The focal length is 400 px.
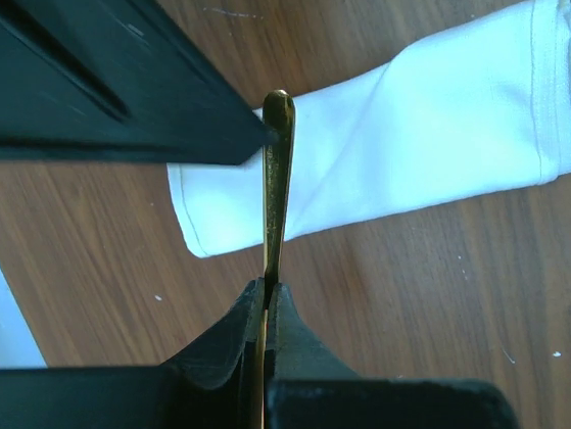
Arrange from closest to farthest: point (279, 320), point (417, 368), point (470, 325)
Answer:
point (279, 320) < point (470, 325) < point (417, 368)

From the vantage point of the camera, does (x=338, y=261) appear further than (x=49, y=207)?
No

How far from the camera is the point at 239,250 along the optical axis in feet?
1.026

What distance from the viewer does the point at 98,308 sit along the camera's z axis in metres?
0.395

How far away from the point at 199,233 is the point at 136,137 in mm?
197

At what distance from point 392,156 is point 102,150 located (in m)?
0.166

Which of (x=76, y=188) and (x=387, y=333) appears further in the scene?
(x=76, y=188)

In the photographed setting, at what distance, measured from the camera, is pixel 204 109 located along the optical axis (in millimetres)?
97

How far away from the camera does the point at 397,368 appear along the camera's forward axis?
289mm

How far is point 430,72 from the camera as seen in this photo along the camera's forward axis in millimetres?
202

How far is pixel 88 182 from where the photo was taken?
353mm

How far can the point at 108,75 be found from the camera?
0.091 m

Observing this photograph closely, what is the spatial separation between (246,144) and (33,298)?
1.434ft

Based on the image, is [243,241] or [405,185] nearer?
[405,185]

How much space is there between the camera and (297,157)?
0.255 meters

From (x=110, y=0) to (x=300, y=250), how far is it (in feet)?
0.737

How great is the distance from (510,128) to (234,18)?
182mm

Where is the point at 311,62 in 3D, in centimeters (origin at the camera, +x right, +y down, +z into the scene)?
(1.6, -9.6, 25.4)

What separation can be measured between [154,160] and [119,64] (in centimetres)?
2.3

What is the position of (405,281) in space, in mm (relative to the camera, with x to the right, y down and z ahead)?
(82, 46, 269)

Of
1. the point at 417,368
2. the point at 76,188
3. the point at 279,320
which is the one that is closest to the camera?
the point at 279,320

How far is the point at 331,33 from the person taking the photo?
0.801ft

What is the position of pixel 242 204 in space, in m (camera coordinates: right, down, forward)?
(-0.029, -0.006, 0.274)
